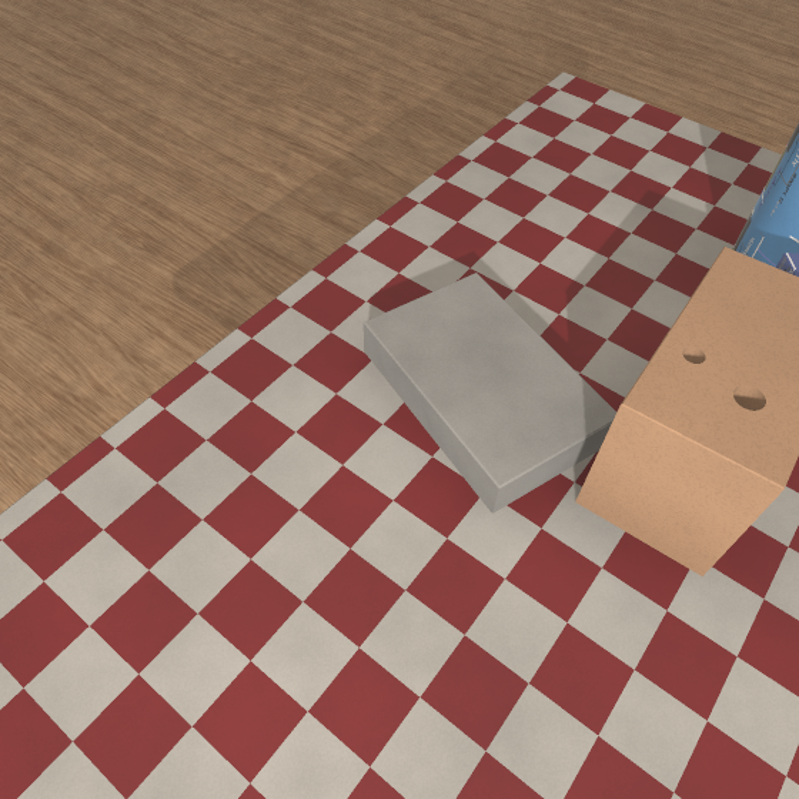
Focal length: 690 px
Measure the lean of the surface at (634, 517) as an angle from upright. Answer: 0°
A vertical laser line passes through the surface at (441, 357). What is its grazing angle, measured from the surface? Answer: 90°
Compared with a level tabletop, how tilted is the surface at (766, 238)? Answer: 90°
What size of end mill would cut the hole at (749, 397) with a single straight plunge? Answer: 0.01 m
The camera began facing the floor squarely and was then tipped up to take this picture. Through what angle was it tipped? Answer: 37°
